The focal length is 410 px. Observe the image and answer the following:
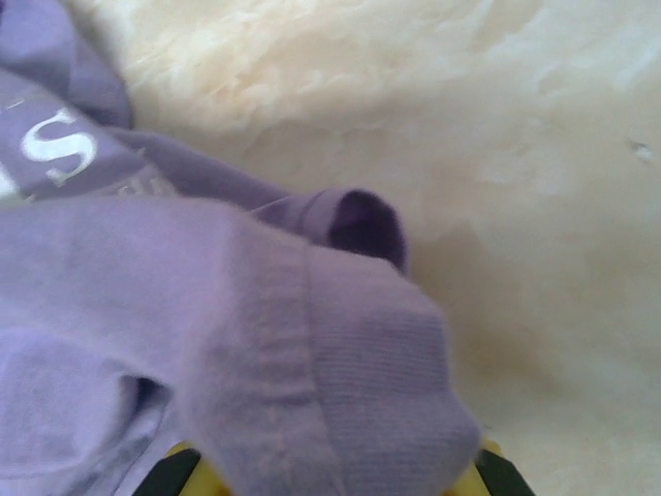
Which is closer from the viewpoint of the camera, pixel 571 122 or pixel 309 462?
pixel 309 462

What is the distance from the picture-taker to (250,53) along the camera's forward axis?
18.5cm

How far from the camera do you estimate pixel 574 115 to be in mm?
131

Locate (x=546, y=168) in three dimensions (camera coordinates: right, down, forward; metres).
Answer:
(0.071, -0.027, 0.133)

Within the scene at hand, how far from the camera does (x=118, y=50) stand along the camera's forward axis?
0.220 meters

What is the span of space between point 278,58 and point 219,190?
0.216 ft

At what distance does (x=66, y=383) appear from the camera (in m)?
0.122

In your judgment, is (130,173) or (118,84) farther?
(118,84)

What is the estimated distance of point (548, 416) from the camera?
0.124 metres

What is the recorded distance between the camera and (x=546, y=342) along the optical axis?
127 mm

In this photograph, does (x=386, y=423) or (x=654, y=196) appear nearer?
(x=386, y=423)

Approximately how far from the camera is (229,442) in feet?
0.218

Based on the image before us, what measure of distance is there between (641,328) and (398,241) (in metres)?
0.076

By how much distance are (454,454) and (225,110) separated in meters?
0.171

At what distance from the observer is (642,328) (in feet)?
0.387

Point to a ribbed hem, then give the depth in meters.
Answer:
(392, 362), 0.073 meters

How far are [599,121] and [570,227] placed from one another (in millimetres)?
35

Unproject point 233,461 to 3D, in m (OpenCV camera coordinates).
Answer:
(-0.015, 0.032, 0.061)
